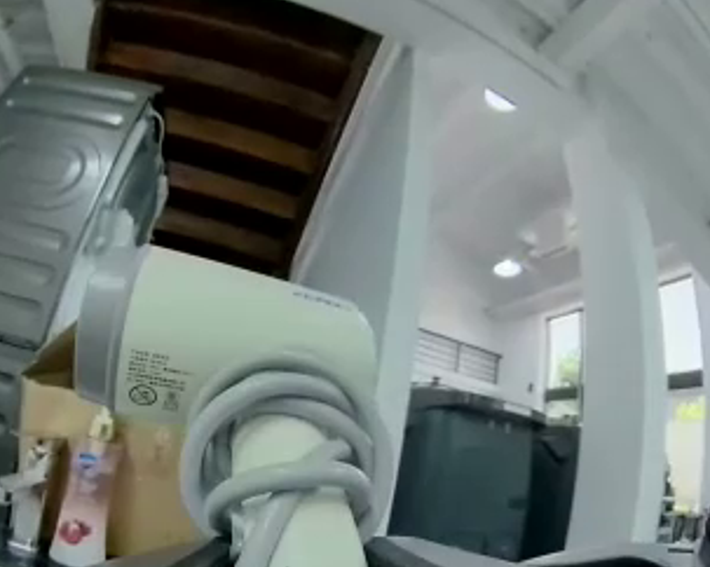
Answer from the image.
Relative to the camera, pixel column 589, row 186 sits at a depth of 1.5 m.
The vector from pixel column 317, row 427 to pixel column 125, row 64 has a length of 2.0 m.
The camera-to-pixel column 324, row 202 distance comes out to 2.0 m.
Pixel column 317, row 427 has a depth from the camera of 0.1 m.
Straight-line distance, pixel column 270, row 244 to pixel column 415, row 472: 1.5 m.
